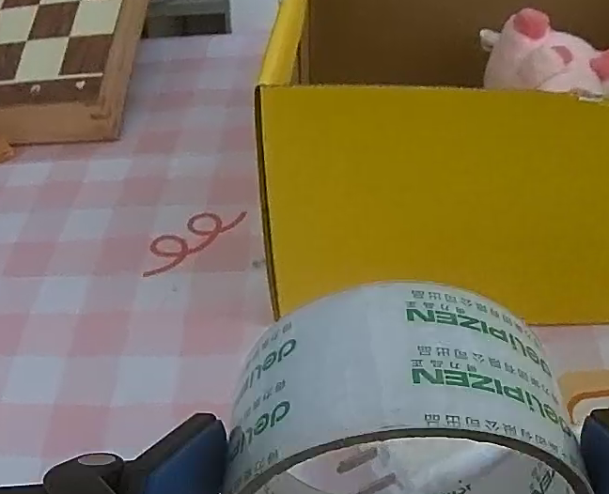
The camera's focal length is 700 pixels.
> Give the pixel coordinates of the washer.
not in frame
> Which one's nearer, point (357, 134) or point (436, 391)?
point (436, 391)
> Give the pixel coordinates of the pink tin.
not found
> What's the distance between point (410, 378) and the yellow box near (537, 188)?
14.8 centimeters
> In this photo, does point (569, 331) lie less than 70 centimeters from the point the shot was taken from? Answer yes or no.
yes
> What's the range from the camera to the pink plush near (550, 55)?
34.5 centimeters
